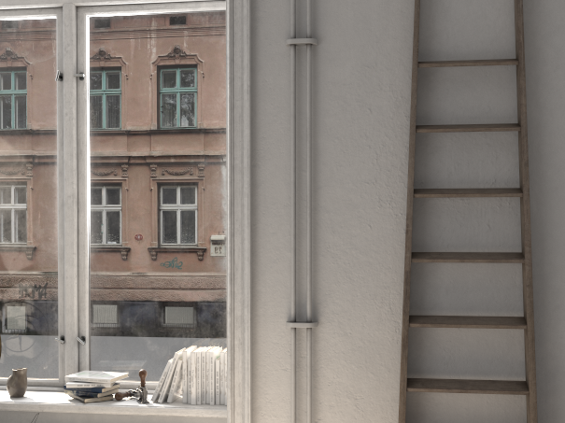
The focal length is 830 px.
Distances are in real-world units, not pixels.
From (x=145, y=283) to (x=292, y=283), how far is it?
3.22ft

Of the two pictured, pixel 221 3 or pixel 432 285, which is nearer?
pixel 432 285

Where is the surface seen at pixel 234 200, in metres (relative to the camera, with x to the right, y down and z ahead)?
(-0.20, -0.05, 3.47)

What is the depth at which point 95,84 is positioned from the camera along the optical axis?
4.12 m

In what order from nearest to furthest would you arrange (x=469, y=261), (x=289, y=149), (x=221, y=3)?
(x=469, y=261) < (x=289, y=149) < (x=221, y=3)

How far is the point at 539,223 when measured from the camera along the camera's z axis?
3290 millimetres

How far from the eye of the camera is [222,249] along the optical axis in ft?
13.1

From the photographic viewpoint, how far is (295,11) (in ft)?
11.2

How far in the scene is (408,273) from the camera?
3.26 metres

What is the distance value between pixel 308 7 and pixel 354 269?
1083 millimetres

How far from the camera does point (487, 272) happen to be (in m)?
3.32

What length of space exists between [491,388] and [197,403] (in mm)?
1338

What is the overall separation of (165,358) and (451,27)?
2.04 metres

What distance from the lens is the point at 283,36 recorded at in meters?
3.46

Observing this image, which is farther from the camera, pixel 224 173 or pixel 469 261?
pixel 224 173

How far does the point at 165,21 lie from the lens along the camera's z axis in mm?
4069

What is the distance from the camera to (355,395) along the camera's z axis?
3387mm

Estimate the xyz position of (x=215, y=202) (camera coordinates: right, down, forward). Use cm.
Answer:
(-33, -4, 401)

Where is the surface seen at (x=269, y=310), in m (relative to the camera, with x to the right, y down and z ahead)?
(-0.05, 0.41, 3.45)

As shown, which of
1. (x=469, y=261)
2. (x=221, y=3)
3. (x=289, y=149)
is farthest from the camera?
(x=221, y=3)

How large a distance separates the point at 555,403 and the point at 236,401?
4.24 feet

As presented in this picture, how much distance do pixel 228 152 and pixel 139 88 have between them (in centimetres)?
85

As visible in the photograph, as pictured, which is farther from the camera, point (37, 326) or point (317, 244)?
point (37, 326)
